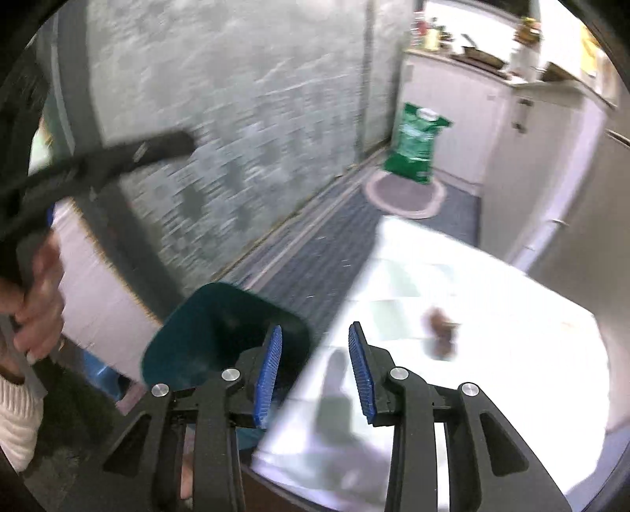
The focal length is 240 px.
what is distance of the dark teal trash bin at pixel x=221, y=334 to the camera 0.462 m
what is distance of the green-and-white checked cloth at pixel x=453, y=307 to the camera 0.163 m
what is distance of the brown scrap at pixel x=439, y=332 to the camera 0.149 m
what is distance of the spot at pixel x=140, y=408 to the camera 0.052 m
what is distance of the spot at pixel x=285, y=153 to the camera 0.576 m
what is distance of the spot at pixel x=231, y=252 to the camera 0.577 m
